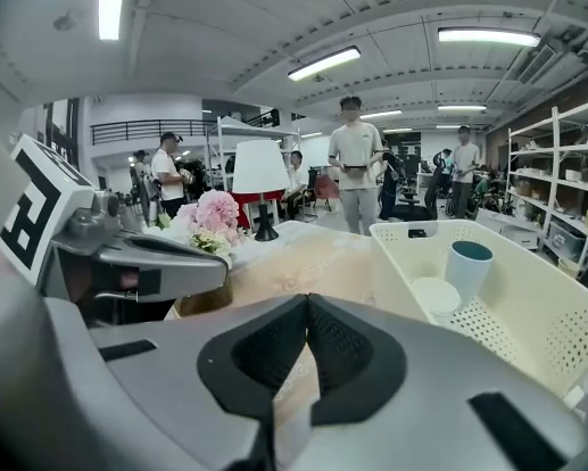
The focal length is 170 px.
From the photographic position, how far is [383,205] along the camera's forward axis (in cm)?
276.1

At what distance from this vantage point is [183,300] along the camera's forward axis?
31.5 centimetres

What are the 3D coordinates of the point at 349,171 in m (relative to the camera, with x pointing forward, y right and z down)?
(1.544, 0.543, -0.626)

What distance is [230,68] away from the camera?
2.118m

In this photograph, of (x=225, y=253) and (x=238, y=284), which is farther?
(x=238, y=284)

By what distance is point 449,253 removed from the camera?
0.766ft

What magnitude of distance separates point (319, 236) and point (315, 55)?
9.422ft

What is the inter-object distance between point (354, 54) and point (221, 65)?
2.171 meters

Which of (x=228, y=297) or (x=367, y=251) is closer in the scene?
(x=228, y=297)

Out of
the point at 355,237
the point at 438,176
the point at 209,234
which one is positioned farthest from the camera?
the point at 438,176

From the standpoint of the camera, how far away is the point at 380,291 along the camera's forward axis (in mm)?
276

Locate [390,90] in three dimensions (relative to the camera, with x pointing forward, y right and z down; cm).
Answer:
(281.6, 224.9, -340.6)

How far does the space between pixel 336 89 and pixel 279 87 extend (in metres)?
1.356

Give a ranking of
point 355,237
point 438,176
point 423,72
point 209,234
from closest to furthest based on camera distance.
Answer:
point 209,234 < point 355,237 < point 438,176 < point 423,72

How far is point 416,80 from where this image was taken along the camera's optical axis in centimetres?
196.6

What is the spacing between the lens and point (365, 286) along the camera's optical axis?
1.215 feet

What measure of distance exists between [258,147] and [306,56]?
8.730 feet

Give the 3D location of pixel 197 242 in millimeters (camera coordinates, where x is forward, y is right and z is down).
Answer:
(275, -162, 15)

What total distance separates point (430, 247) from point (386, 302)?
187 millimetres

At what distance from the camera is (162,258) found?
108 mm

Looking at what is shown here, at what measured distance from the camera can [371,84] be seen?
258.9 cm

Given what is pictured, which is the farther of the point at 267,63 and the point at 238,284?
the point at 267,63

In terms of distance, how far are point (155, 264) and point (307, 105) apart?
503.3 centimetres
